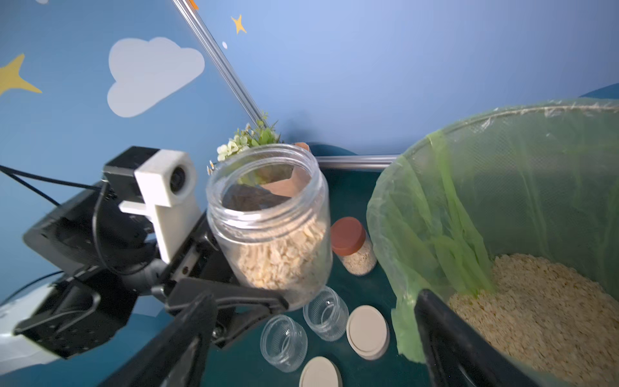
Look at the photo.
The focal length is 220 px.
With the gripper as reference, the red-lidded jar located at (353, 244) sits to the right.
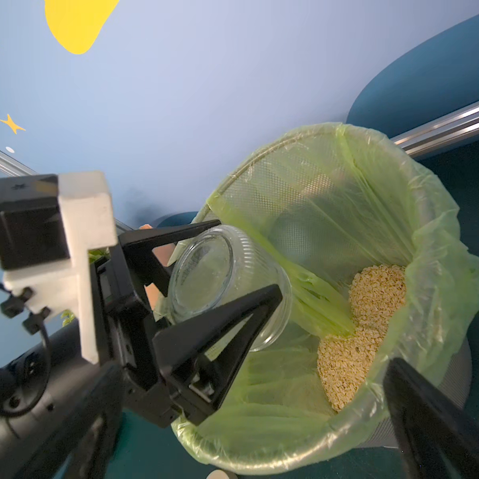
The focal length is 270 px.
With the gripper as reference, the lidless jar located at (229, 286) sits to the left.
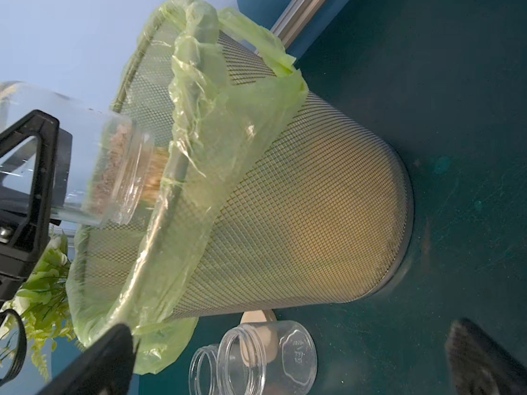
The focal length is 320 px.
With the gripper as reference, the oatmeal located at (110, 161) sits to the left.
